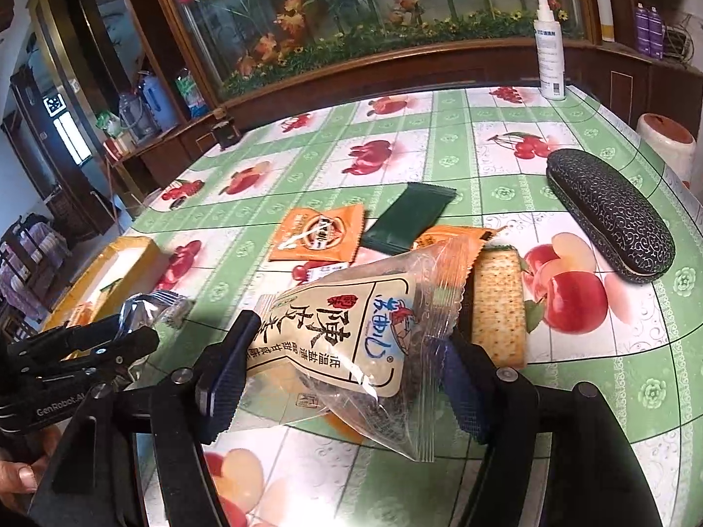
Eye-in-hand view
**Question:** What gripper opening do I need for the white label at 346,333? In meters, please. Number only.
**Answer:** 0.049

